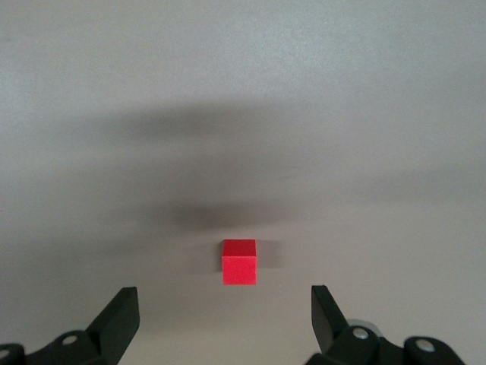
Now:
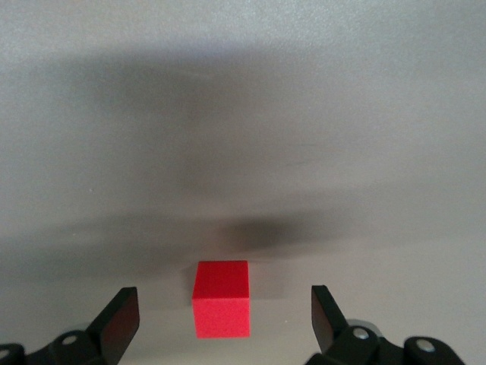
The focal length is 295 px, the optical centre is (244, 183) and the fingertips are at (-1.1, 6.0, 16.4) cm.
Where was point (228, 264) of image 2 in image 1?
[242, 241]
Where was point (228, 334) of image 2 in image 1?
[243, 282]
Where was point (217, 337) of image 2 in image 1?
[236, 284]
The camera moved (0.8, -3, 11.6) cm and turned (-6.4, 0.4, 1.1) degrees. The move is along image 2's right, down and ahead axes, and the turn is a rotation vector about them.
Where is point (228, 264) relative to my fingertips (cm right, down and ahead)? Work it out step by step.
Same point in image 1: (242, 241)
Lens distortion: small
With the camera's turn undone = (242, 241) rotated by (6.4, -0.4, -1.1) degrees = (241, 207)
Parallax in y = 207 - 264 = -57 px
Pixels from centre = 207 - 183 = 24 px
Depth = (focal length * move down - pixels from centre * move ahead) / parallax = (295 * (-3) - 24 * 11.6) / (-57) = (-885 - 278.4) / (-57) = -1163.4 / (-57) = 20.4 cm
Right of the camera = (x - centre x) * depth / focal length = (228 - 244) * 20.4 / 295 = -1.1 cm
Down from the camera = (y - centre y) * depth / focal length = (264 - 183) * 20.4 / 295 = 5.6 cm
Offset = (right, down, depth) - fingertips = (-1.1, 5.6, 20.4) - (-1.1, 6.0, 16.4) = (0.0, -0.4, 4.0) cm
Is that point where the fingertips would close? no
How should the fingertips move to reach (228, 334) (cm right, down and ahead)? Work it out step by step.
Same point in image 1: (243, 282)
Lens distortion: small
With the camera's turn undone = (243, 282) rotated by (6.4, -0.4, -1.1) degrees = (243, 247)
Parallax in y = 247 - 334 = -87 px
Pixels from centre = 247 - 183 = 64 px
Depth = (focal length * move down - pixels from centre * move ahead) / parallax = (295 * (-3) - 64 * 11.6) / (-87) = (-885 - 742.4) / (-87) = -1627.4 / (-87) = 18.7 cm
Right of the camera = (x - centre x) * depth / focal length = (228 - 244) * 18.7 / 295 = -1.0 cm
Down from the camera = (y - centre y) * depth / focal length = (334 - 183) * 18.7 / 295 = 9.6 cm
Offset = (right, down, depth) - fingertips = (-1.0, 9.6, 18.7) - (-1.1, 6.0, 16.4) = (0.1, 3.6, 2.3) cm
Is that point where the fingertips would close? no
